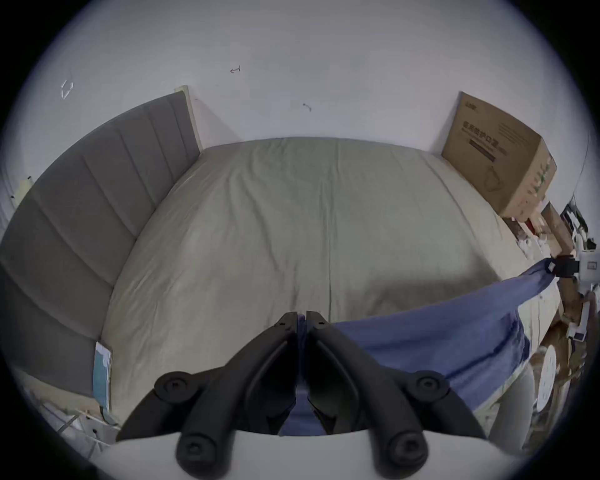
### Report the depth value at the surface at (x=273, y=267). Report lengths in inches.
13.3 in.

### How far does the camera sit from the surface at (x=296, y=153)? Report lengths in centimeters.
67.3 cm.

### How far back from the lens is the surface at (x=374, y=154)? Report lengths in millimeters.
693 mm.

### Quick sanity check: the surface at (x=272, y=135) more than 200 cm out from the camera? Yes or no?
No.

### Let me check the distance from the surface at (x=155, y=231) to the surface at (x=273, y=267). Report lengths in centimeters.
38.6 cm.

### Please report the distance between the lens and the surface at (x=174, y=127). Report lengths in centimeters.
51.9 cm.

